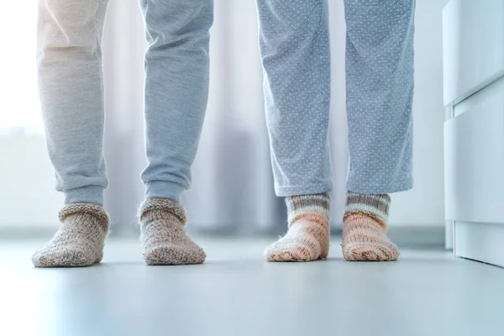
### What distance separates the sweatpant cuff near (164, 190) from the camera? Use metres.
2.367 m

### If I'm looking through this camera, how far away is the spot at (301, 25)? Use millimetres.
2429 mm

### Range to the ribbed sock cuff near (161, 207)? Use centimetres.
235.8 cm

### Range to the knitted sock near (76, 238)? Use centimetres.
228.6 cm

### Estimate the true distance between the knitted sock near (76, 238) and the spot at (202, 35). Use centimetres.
55.8 cm

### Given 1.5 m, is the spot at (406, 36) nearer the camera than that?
no

